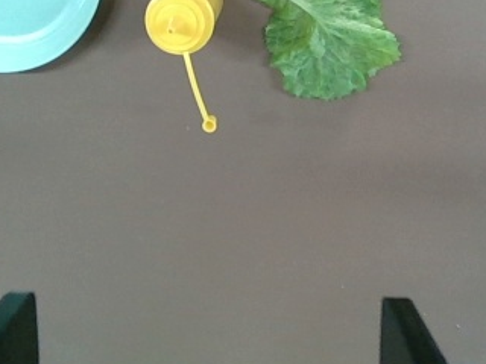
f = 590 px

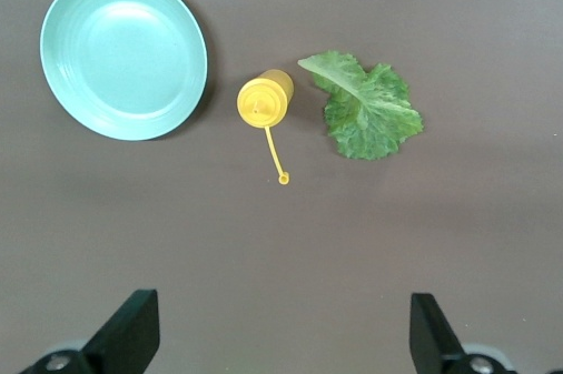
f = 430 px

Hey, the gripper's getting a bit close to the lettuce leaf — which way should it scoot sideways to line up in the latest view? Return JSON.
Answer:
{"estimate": "right"}
